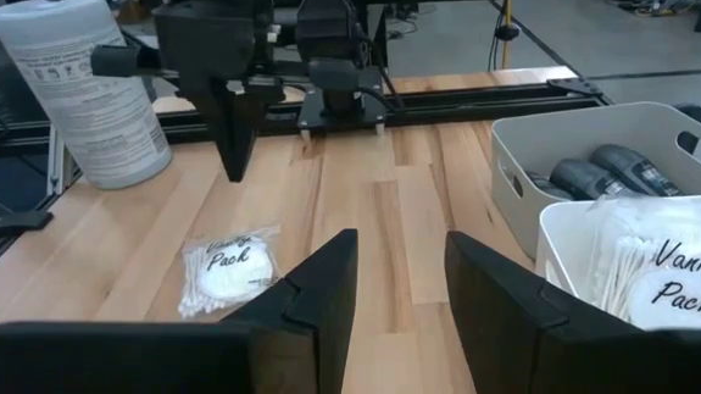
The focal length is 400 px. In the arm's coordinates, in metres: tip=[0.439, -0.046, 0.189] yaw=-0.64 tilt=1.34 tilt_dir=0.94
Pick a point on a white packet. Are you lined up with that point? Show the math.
White packet: at (231, 264)
Spot straight below the gripper: below the image
Offset right in the image ≈ -0.147 m
Offset up in the image ≈ 0.166 m
Image right, in the arm's axes = (cos(yaw), sin(yaw)) = (cos(-0.64), sin(-0.64)) = (0.802, -0.597)
Image up, in the arm's axes = (-sin(yaw), cos(yaw)) = (0.597, 0.802)
Move = offset right * image right + offset up * image up = -0.147 * (0.802, -0.597) + 0.166 * (0.597, 0.802) = (-0.019, 0.221) m
Target = tip + move = (0.439, -0.046) + (-0.019, 0.221) = (0.420, 0.175) m
Distance to move = sqrt((-0.019)^2 + 0.221^2) = 0.222 m
Lined up (within 0.02 m)? 0.222 >= 0.02, so no
